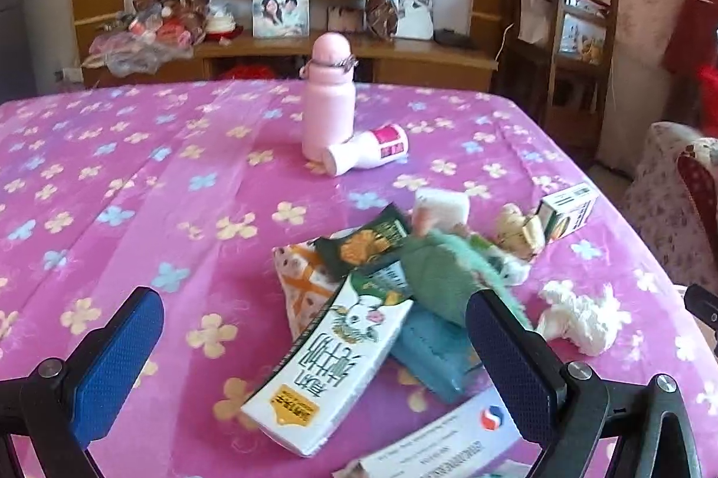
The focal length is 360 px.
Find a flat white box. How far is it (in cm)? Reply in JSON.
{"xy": [437, 462], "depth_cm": 16.3}
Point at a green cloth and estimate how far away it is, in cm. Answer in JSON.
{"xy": [443, 274], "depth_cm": 22.5}
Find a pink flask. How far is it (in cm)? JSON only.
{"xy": [328, 97], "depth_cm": 43.6}
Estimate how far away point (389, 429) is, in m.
0.20
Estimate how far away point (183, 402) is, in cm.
21.2
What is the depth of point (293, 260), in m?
0.29
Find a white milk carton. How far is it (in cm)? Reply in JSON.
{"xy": [332, 362], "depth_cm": 19.8}
